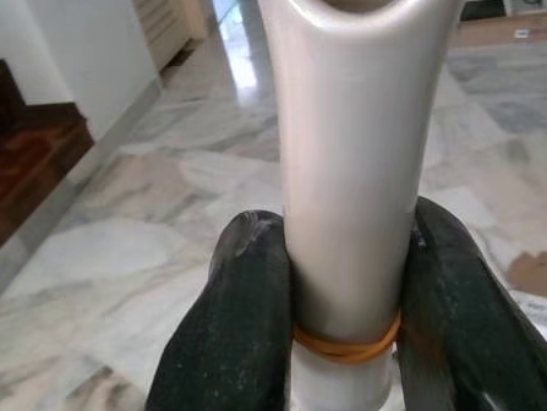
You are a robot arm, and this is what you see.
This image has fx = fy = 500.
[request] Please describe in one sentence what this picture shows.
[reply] Two dark gripper fingers are positioned on either side of a glossy, off-white cylindrical object with an orange band around it, above a marble-patterned floor.
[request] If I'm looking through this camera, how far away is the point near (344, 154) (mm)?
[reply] 66
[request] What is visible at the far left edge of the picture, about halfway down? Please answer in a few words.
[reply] Reddish-brown wooden steps
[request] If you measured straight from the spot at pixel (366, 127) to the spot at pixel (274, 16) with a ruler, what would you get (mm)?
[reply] 18
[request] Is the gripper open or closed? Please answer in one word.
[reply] Open
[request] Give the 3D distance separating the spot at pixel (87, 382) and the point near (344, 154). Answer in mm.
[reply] 1143
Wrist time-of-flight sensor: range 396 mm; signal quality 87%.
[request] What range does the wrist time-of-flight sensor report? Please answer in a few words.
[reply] 396 mm
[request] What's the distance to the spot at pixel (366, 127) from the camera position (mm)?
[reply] 64
